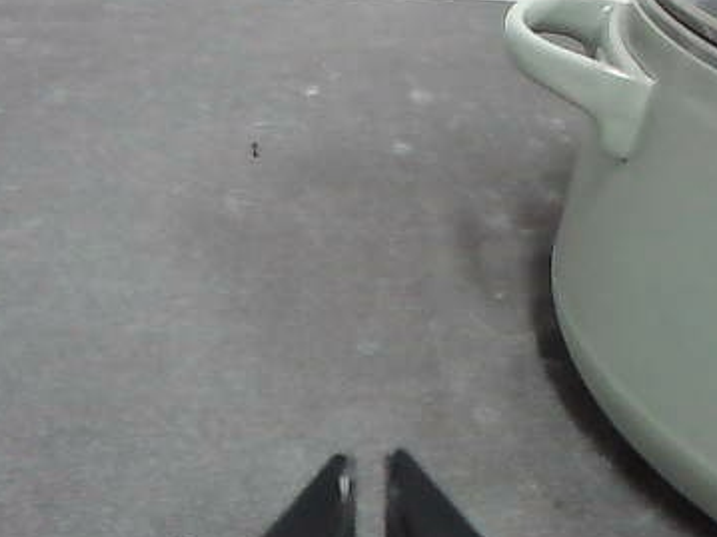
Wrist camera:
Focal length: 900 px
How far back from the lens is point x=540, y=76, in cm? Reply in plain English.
Along the camera's viewing axis, point x=540, y=76 is 26.0 centimeters out.
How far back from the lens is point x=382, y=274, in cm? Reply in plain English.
Along the camera's viewing axis, point x=382, y=274 is 37.9 centimeters out.
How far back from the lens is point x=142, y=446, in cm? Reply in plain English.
Along the camera's viewing axis, point x=142, y=446 is 28.8 centimeters out.
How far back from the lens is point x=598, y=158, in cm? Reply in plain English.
Along the camera's viewing axis, point x=598, y=158 is 27.7 centimeters out.
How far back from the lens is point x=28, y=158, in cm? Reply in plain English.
Along the camera's viewing axis, point x=28, y=158 is 44.1 centimeters out.
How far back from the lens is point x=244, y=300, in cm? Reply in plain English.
Along the camera's viewing axis, point x=244, y=300 is 35.7 centimeters out.
